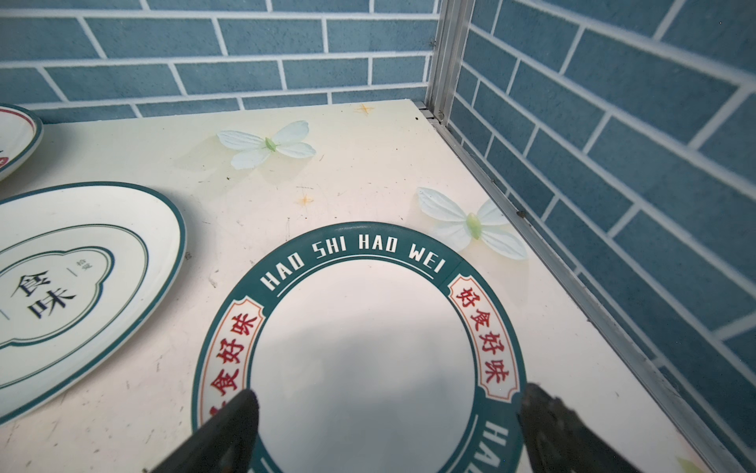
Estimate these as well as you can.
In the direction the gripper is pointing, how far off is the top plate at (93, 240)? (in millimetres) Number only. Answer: 124
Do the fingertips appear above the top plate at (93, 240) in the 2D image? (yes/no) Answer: no
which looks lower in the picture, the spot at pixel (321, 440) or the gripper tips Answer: the spot at pixel (321, 440)
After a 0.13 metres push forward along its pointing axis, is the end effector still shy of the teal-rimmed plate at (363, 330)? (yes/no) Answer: no
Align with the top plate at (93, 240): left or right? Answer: left
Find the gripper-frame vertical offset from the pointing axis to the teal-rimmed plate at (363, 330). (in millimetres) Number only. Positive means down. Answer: 41
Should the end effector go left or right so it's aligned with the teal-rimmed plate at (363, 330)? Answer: left
